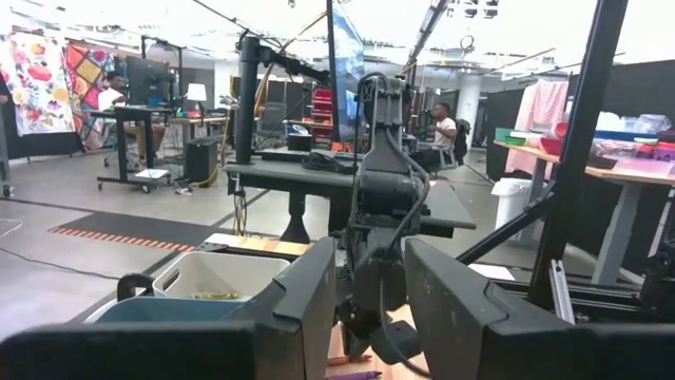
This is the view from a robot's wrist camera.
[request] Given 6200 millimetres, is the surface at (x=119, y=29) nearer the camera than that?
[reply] yep
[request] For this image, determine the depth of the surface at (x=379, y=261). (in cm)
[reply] About 34.8 centimetres from the camera.
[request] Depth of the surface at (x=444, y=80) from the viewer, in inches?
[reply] That's 199.9 inches.
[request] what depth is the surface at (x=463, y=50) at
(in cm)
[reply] It's about 487.5 centimetres away.
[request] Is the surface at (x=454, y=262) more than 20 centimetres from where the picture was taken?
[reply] nope
